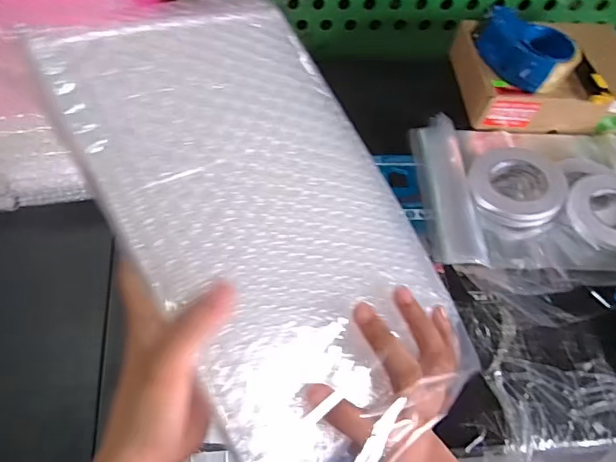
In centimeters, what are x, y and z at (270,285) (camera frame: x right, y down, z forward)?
(-2.2, 3.1, 26.0)

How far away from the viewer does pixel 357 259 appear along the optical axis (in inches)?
12.04

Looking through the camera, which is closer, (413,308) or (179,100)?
(179,100)

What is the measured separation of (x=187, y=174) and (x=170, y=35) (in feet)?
0.30

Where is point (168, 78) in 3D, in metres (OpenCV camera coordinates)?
(-0.083, -0.090, 0.272)

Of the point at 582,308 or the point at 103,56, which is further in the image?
the point at 582,308

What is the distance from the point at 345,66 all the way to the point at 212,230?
88.4cm

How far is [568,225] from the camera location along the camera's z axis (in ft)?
2.46

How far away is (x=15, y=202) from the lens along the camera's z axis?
647 mm

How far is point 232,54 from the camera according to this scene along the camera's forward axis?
307 mm

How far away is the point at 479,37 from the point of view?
85.4cm

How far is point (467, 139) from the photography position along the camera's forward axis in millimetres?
824

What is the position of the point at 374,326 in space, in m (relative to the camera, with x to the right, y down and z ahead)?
(0.037, 0.056, 0.278)

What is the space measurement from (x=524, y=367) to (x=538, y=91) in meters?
0.45

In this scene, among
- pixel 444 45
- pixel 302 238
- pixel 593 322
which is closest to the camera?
pixel 302 238

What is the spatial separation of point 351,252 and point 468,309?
0.41 m

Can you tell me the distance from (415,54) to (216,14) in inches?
31.39

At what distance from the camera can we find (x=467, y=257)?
2.267 feet

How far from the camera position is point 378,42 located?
1.03 metres

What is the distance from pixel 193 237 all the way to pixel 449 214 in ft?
1.84

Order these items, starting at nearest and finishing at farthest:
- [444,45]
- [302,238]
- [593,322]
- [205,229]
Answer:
[205,229]
[302,238]
[593,322]
[444,45]

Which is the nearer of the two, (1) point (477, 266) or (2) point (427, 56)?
(1) point (477, 266)

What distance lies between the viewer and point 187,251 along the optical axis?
0.24m
